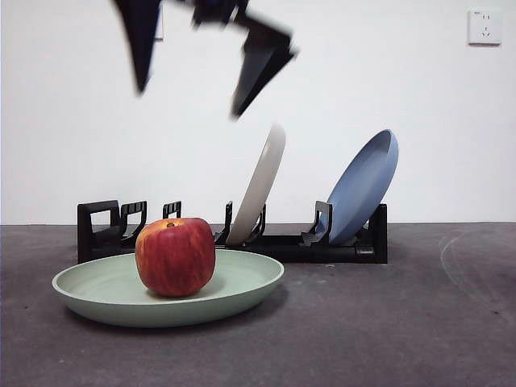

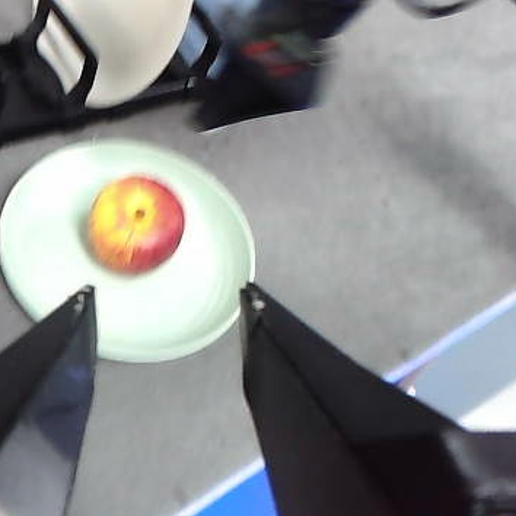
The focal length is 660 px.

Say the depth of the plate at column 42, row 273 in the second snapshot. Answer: It's roughly 49.8 cm from the lens.
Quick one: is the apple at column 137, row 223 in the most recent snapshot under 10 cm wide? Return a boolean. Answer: true
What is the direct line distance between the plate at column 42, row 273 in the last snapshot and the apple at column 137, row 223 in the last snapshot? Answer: 8.6 cm or so.
